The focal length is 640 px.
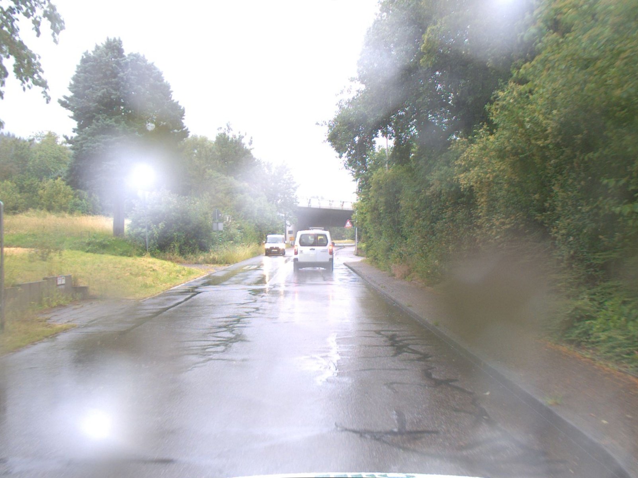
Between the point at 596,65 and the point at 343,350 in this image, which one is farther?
the point at 343,350

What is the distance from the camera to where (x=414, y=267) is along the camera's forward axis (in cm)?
2068

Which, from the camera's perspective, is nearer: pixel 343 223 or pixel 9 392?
pixel 9 392

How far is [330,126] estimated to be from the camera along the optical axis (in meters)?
22.6

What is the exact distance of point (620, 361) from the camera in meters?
6.87

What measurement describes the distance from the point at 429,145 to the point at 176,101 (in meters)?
26.5

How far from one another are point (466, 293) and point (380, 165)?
17.0 m

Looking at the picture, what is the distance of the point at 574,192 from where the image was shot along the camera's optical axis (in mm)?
9363

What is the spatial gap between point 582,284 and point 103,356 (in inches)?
269

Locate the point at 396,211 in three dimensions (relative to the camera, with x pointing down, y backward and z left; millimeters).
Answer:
(-1030, -25216, -3026)

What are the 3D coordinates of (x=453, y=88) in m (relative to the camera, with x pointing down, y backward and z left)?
(-3.78, -16.84, -3.53)

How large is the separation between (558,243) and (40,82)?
9860 millimetres

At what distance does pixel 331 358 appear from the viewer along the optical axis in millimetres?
8339

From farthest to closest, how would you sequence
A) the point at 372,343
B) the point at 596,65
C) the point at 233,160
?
1. the point at 233,160
2. the point at 372,343
3. the point at 596,65

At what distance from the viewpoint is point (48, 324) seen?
12.0m

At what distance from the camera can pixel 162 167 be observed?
43.2m

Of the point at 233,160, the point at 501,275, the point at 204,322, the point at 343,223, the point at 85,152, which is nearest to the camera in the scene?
the point at 204,322

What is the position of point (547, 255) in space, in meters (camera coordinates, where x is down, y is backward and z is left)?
(0.27, -10.86, -3.88)

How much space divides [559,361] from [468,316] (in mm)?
4277

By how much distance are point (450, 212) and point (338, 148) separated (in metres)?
7.08

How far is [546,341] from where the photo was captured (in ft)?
28.1

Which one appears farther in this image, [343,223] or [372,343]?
[343,223]

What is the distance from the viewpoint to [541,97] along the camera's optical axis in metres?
8.55
